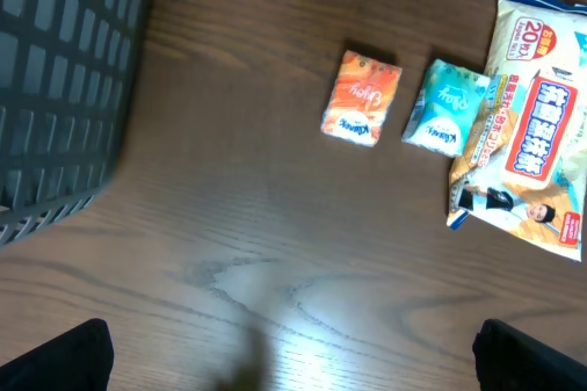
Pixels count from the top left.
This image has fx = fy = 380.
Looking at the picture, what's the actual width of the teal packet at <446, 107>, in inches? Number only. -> 2.0
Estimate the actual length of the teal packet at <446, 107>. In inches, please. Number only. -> 3.0
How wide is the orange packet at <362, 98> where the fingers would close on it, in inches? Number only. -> 2.0
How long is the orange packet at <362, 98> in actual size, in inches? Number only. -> 2.9
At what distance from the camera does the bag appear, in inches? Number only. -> 12.7
